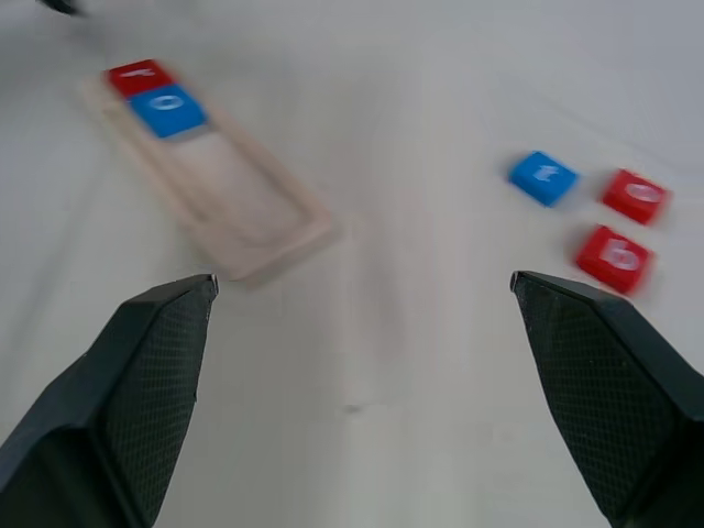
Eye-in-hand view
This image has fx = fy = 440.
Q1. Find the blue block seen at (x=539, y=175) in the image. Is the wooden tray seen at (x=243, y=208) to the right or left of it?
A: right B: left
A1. B

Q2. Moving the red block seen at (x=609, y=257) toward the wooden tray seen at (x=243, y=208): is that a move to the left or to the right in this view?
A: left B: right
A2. A

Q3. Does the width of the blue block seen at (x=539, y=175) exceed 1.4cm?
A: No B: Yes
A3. B

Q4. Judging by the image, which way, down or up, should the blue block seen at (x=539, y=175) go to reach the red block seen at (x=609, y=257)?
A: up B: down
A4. B

